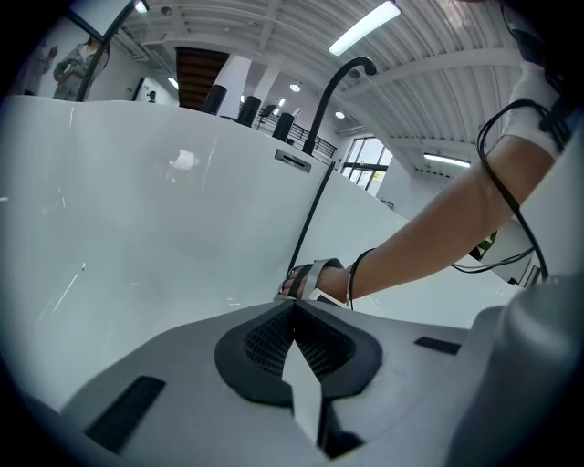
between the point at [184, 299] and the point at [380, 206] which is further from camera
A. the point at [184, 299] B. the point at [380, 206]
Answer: B
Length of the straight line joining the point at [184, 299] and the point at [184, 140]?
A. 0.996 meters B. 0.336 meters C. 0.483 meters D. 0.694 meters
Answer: C
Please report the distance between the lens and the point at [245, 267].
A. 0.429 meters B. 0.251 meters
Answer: A
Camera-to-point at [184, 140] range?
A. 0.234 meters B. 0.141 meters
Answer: A
